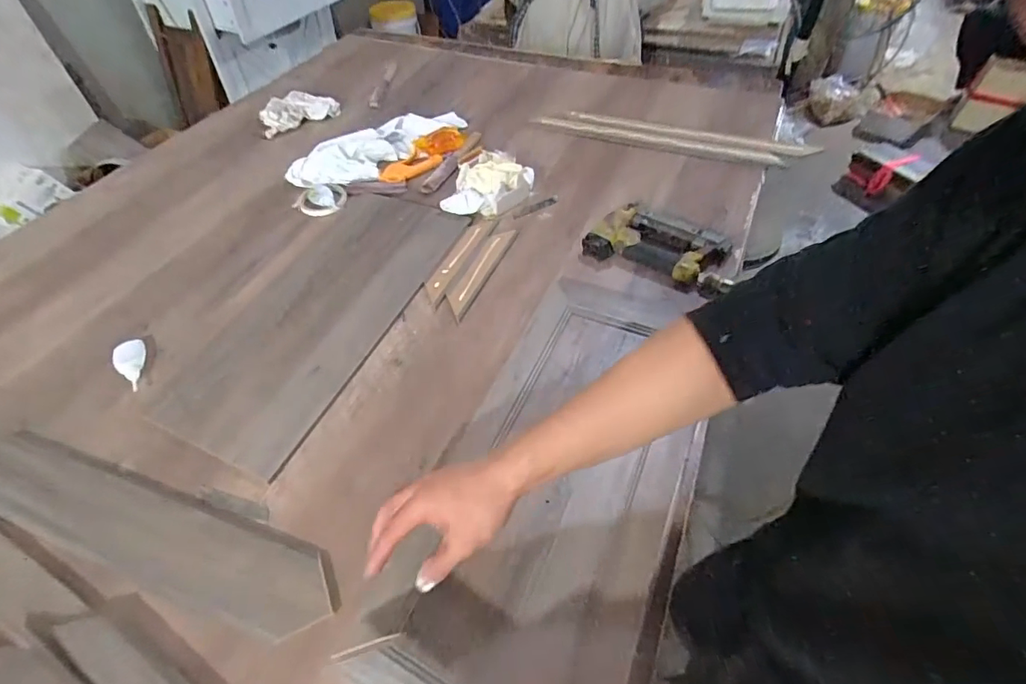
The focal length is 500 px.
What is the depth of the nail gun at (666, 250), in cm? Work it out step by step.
Opposite edges: (587, 232), (733, 283)
Real span ≈ 24.8 cm
Span in pixels = √((733 − 587)² + (283 − 232)²) = 155 px
Depth = focal length × real span / span in pixels = 500 × 24.8 / 155 = 80.0 cm
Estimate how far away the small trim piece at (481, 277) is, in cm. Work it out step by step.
Opposite edges: (514, 229), (454, 319)
Real span ≈ 17.6 cm
Span in pixels = √((514 − 454)² + (319 − 229)²) = 108 px
Depth = focal length × real span / span in pixels = 500 × 17.6 / 108 = 81.5 cm
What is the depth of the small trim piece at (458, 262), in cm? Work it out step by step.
Opposite edges: (492, 219), (430, 303)
Real span ≈ 17.5 cm
Span in pixels = √((492 − 430)² + (303 − 219)²) = 104 px
Depth = focal length × real span / span in pixels = 500 × 17.5 / 104 = 84.1 cm
